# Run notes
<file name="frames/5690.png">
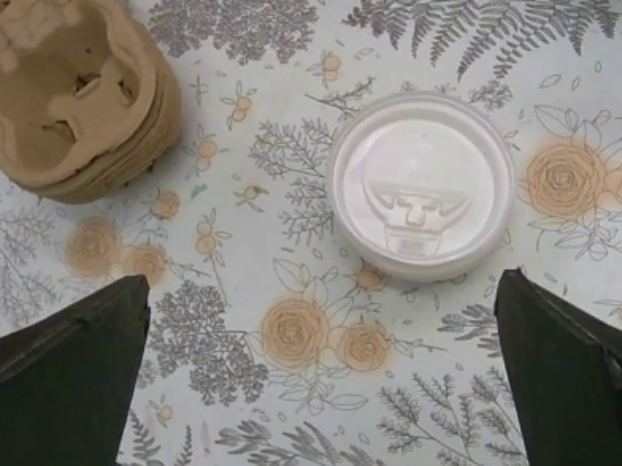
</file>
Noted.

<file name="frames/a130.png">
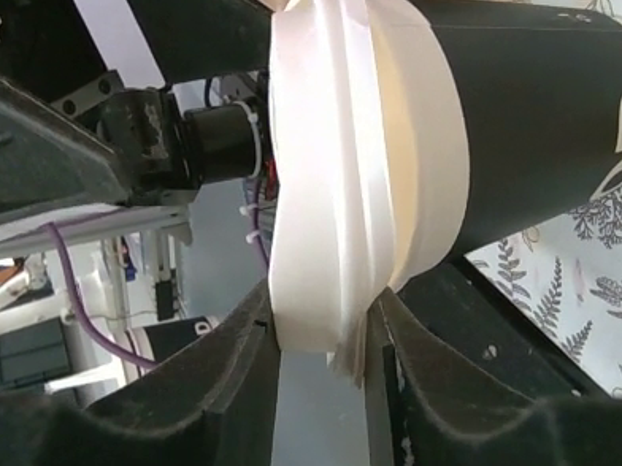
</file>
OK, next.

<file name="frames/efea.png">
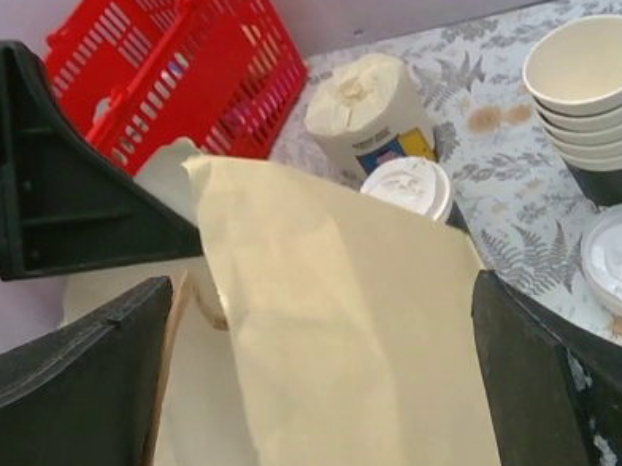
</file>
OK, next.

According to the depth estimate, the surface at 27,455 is 81 millimetres from the camera.
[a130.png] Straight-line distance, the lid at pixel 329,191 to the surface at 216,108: 396 millimetres.
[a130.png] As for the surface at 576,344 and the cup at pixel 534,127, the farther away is the surface at 576,344.
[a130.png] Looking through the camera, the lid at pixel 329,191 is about 123 millimetres away.
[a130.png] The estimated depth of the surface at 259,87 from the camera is 508 millimetres.
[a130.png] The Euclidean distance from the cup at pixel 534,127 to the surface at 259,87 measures 376 millimetres.
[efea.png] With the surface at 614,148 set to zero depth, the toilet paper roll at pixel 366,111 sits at 188 millimetres.
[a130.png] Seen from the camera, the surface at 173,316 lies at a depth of 1120 millimetres.
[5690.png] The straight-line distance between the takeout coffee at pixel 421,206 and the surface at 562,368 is 203 millimetres.
